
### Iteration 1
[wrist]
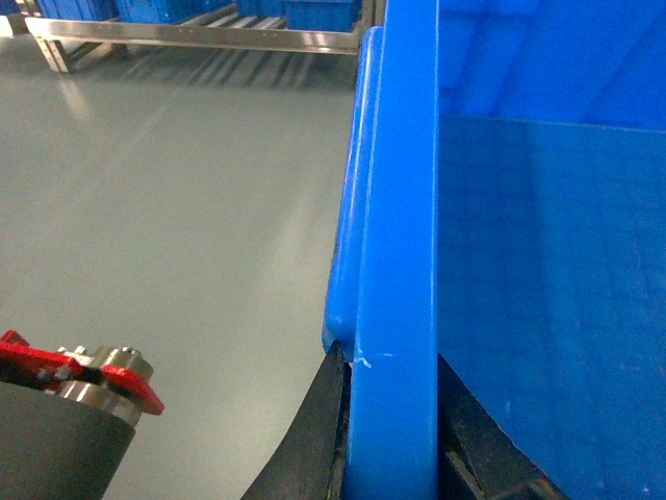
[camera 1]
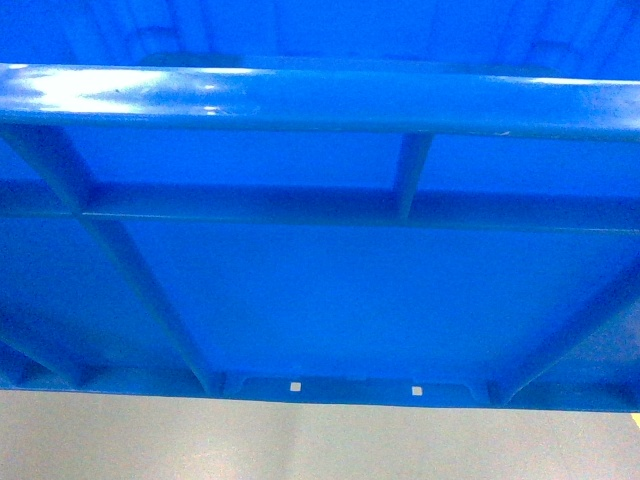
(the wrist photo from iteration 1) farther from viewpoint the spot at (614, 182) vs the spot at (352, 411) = spot at (614, 182)

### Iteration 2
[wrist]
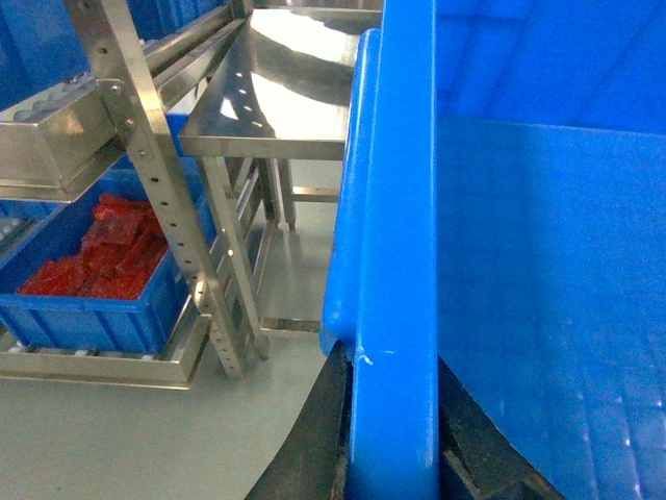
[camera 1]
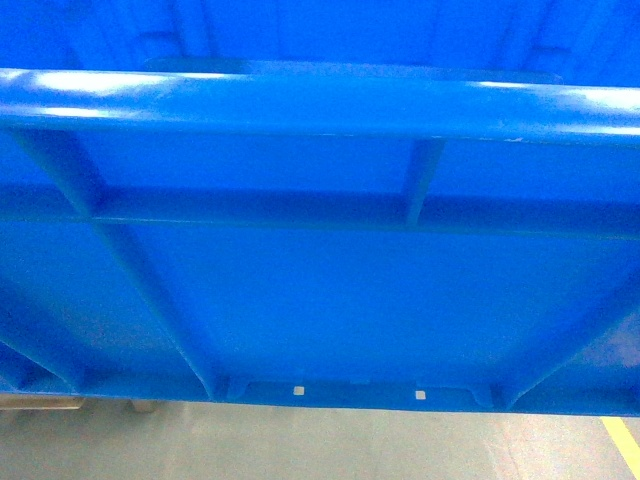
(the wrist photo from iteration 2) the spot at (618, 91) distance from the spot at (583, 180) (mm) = 62
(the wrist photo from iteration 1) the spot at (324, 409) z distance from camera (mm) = 75
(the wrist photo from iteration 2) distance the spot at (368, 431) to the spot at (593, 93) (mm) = 302
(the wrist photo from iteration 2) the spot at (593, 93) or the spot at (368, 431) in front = spot at (368, 431)
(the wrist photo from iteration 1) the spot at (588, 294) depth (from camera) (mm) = 250
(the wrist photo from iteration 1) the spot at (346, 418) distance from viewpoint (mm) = 79
